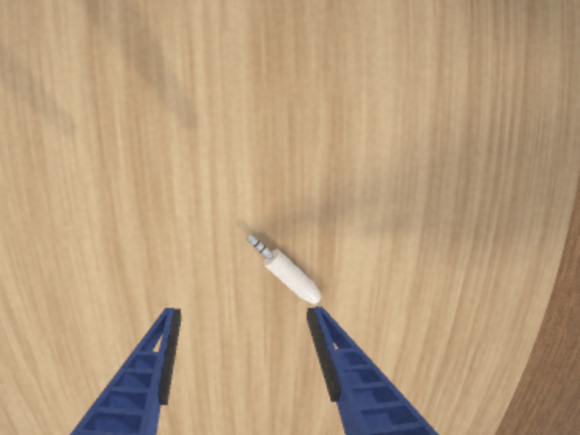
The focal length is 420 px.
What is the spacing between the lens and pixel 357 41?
155mm

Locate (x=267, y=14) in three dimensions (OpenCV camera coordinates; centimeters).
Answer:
(-0.7, -7.7, 14.6)

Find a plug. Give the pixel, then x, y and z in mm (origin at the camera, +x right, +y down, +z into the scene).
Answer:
(286, 272), at (-1, 23, 174)

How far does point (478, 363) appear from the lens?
8.98 inches

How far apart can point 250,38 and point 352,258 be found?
0.339 feet

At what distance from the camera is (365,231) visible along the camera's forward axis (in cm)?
18.4

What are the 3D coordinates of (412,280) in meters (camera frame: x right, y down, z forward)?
(0.060, 0.030, 0.197)

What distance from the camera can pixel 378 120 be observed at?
0.548ft

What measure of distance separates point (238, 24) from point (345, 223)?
3.67 inches

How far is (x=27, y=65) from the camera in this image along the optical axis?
0.14m

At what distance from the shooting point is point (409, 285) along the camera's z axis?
19.8cm

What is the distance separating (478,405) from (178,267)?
217mm

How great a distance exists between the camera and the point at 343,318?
0.650 feet

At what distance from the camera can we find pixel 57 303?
0.17 metres
